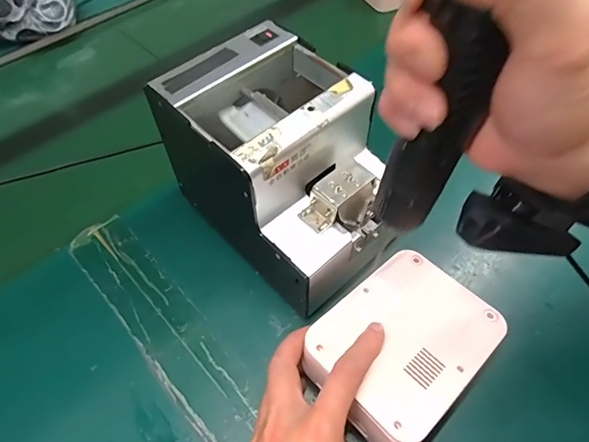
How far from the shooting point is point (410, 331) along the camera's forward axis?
30.0 centimetres

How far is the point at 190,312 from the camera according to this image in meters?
0.37

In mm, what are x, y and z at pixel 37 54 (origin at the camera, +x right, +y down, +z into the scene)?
(-409, -265, 669)

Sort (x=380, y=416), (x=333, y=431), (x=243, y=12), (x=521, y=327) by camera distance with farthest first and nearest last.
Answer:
(x=243, y=12) → (x=521, y=327) → (x=380, y=416) → (x=333, y=431)

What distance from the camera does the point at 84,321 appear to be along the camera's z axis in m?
0.36

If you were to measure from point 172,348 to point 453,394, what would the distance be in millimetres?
219

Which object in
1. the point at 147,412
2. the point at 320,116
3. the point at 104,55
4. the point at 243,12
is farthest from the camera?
the point at 243,12

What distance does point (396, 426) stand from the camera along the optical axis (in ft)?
0.84

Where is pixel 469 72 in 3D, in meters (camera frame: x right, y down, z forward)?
(0.074, -0.062, 0.177)

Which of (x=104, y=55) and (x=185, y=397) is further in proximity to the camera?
(x=104, y=55)

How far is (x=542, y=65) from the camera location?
14.7 centimetres

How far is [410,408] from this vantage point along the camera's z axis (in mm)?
264

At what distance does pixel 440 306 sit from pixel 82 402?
0.940ft

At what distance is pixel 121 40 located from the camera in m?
0.71

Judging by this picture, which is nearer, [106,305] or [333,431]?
[333,431]

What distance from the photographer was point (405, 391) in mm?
271

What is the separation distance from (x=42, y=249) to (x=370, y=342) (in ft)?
1.60

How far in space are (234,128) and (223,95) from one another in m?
0.04

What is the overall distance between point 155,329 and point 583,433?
1.128 feet

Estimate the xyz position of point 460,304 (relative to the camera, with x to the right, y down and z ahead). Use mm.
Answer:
(125, 63, 317)

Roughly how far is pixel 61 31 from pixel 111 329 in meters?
0.53

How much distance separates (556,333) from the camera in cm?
35.0

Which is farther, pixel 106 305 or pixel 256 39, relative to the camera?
pixel 106 305
